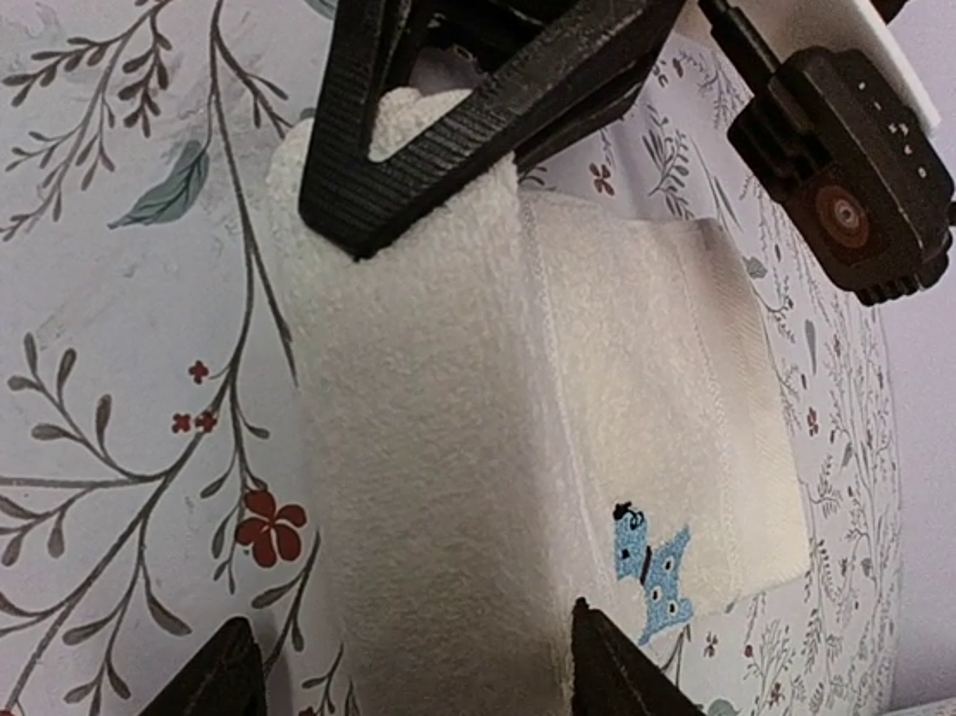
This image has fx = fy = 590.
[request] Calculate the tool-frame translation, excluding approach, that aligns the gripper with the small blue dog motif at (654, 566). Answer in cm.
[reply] The gripper should go 6.9 centimeters to the right and 3.3 centimeters down.
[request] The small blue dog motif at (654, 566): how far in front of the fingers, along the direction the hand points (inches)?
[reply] 1.7 inches ahead.
